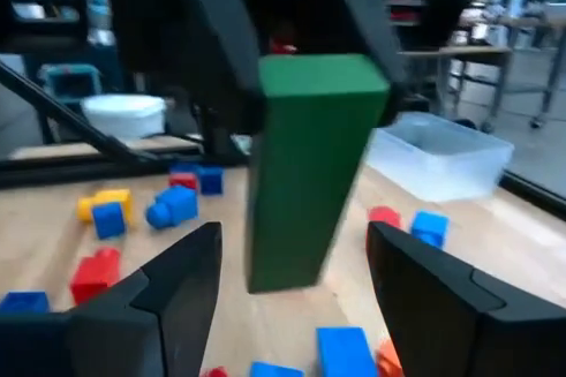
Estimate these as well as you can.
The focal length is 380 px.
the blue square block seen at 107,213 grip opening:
2.9 centimetres
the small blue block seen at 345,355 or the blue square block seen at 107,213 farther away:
the blue square block
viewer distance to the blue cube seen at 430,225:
36.4 centimetres
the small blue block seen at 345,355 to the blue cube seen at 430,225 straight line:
18.8 centimetres
